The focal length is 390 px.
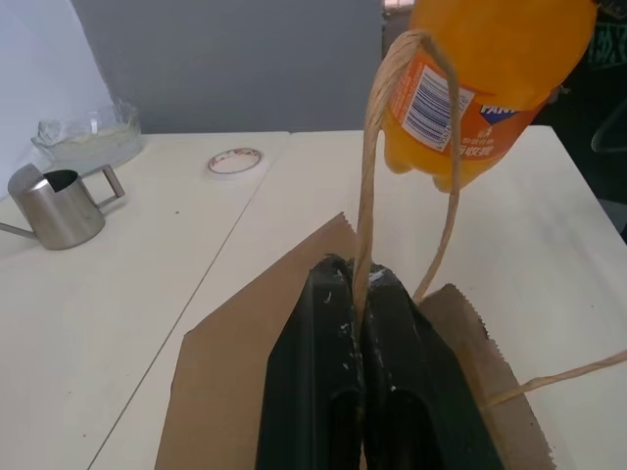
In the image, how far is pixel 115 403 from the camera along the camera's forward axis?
296mm

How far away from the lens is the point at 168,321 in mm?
358

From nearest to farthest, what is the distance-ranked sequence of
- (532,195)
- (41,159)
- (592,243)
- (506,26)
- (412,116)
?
(506,26) → (412,116) → (592,243) → (532,195) → (41,159)

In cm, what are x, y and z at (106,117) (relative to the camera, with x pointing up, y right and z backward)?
(22.8, -39.4, -73.1)

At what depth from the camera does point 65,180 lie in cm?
47.0

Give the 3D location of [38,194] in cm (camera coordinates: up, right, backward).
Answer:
(4.9, -30.7, -42.9)

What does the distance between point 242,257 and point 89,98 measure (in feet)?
1.899

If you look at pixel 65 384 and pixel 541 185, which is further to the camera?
pixel 541 185

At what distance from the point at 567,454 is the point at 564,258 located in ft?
0.623

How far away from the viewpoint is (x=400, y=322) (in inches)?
2.62

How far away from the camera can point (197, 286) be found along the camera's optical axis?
392mm

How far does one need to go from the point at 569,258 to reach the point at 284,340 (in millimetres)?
378

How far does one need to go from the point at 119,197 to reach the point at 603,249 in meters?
0.558

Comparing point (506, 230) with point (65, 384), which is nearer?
point (65, 384)

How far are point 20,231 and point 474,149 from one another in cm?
52.2

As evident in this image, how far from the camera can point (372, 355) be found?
6.3 centimetres

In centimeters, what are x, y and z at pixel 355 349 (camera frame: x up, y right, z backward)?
(-1.8, 0.6, -6.3)

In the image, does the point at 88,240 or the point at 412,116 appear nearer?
the point at 412,116

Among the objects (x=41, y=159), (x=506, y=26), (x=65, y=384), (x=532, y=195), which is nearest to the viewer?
(x=506, y=26)

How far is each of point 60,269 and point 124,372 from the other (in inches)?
7.80

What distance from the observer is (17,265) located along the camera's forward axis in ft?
1.507

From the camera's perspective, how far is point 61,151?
59.7 centimetres

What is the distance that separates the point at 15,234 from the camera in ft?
1.691
